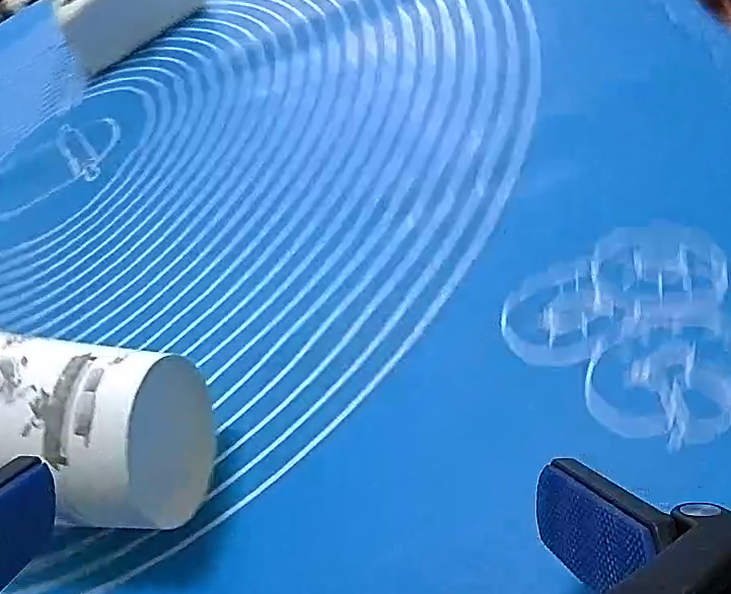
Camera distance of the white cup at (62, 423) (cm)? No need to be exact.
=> 19 centimeters
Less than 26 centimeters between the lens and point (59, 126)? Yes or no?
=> no
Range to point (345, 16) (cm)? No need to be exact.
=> 38 centimeters
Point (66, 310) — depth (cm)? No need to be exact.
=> 31 centimeters
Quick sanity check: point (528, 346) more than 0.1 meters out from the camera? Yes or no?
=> yes
